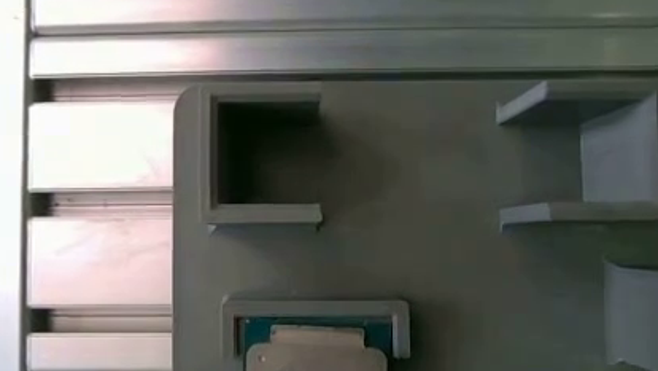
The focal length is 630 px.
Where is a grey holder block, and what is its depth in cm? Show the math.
Position in the image: (620, 121)
Endpoints: (580, 81), (586, 220)
Apparent size = √((586 − 580)² + (220 − 81)²) = 139 px
Real size ≈ 3.8 cm
Distance = focal length × real size ÷ apparent size = 630 × 3.8 ÷ 139 = 17.2 cm
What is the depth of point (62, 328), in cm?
21.8
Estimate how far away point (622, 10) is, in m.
0.215
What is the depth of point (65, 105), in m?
0.220
